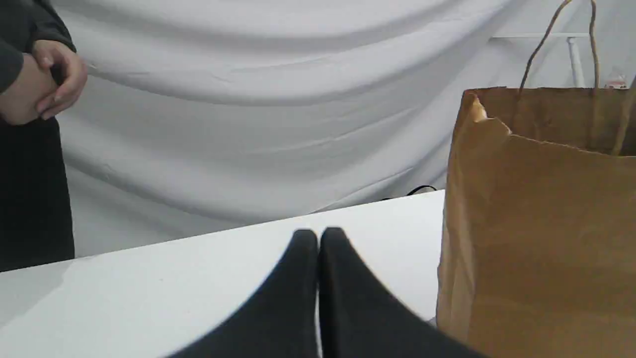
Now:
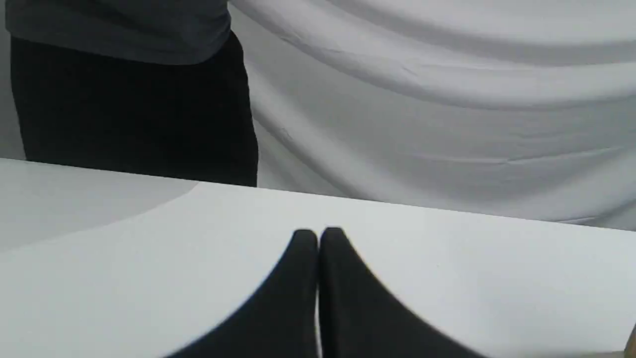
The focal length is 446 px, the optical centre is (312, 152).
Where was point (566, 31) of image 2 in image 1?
[350, 18]
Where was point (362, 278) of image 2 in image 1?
on the gripper
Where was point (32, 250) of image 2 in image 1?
out of view
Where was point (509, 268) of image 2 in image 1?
hidden
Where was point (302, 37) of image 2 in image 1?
[99, 65]
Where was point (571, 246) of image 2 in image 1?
[385, 223]
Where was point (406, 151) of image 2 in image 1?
[242, 154]
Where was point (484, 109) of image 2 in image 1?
[301, 100]
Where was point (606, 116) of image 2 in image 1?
[400, 82]
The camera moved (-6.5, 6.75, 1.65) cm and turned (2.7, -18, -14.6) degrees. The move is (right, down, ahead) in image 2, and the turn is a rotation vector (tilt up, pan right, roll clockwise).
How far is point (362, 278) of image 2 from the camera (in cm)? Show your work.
Same point in image 1: it moves with the camera, so can't triangulate
Depth by eye: about 9.0 cm
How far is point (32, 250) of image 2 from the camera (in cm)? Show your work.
Same point in image 1: out of view, so can't triangulate
Depth by eye: about 50.9 cm
